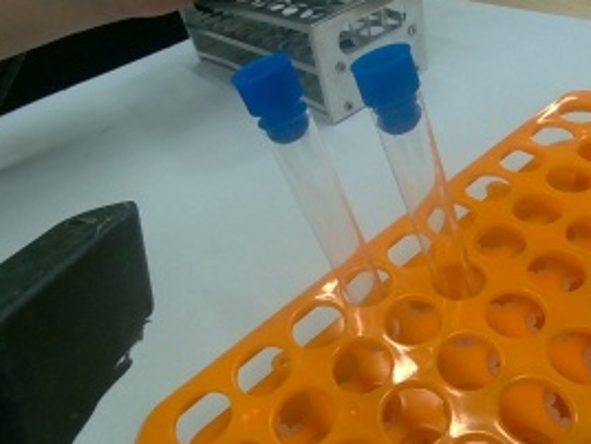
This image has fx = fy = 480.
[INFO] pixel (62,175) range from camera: 405 millimeters
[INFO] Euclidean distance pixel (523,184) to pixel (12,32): 357 millimeters
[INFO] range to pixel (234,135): 382 millimeters
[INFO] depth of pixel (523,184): 182 millimeters
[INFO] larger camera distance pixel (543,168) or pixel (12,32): Pixel (12,32)
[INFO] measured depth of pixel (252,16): 371 millimeters
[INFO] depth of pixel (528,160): 198 millimeters
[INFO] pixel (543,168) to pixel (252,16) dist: 265 millimeters
